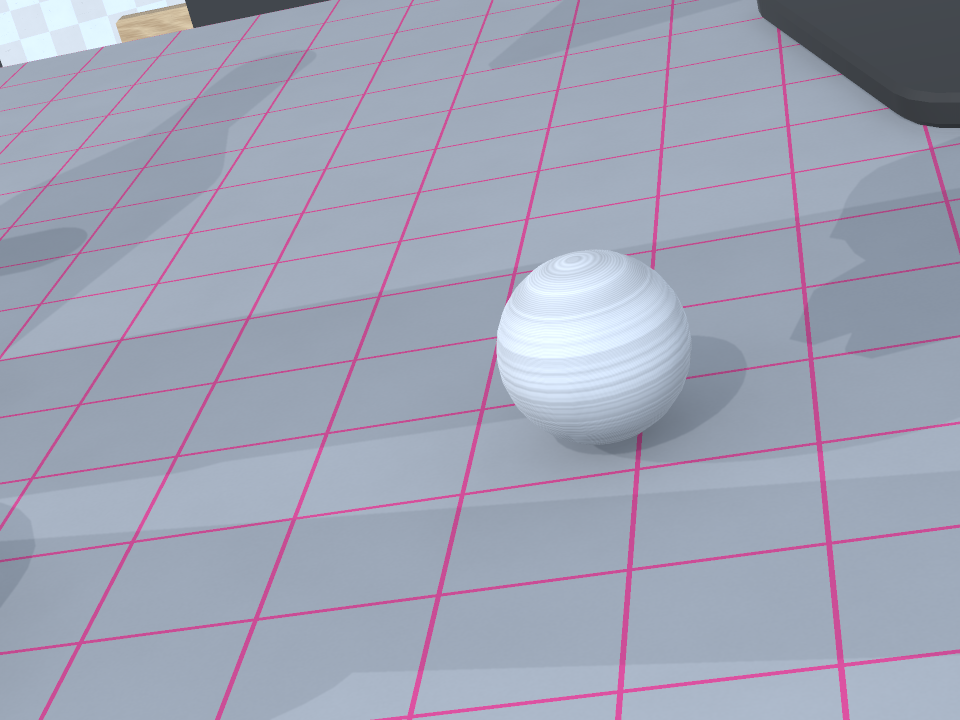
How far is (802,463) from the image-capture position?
35.6cm

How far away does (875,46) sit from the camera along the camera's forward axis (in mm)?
535

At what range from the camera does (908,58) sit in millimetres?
519

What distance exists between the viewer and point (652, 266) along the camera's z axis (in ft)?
1.50

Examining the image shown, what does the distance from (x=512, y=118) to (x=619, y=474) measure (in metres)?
0.24

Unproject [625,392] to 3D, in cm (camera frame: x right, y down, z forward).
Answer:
(2.8, 0.6, 36.0)

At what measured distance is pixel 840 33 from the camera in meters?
0.55

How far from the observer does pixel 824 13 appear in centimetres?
57.4

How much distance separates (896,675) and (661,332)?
0.309ft

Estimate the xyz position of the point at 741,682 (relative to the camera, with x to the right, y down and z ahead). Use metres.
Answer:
(0.043, 0.052, 0.300)

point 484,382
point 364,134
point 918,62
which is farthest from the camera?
point 364,134

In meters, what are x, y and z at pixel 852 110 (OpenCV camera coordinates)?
(0.105, -0.071, 0.521)

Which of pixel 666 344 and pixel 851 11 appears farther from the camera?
pixel 851 11

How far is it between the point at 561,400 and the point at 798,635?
0.250 ft

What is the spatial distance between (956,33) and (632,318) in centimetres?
21.8

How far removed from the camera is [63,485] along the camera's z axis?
1.390ft

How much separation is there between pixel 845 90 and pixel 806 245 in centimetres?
10.7

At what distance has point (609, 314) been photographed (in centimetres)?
35.8

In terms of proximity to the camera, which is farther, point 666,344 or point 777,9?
point 777,9

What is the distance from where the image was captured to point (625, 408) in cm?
36.2

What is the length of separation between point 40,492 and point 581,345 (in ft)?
0.46

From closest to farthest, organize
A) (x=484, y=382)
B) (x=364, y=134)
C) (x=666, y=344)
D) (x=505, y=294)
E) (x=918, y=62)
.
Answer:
(x=666, y=344)
(x=484, y=382)
(x=505, y=294)
(x=918, y=62)
(x=364, y=134)
